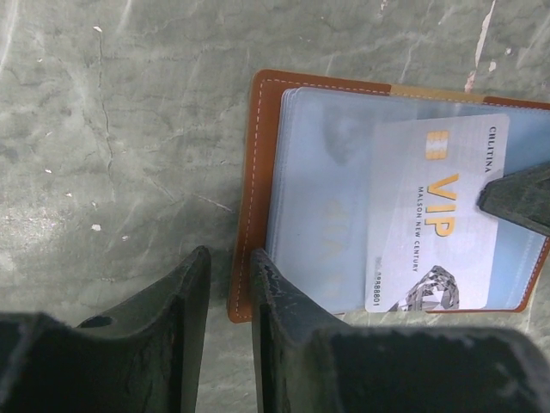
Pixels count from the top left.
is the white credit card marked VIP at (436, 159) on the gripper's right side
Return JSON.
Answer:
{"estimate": true}
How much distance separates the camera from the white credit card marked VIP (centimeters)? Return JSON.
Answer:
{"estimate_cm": 15}
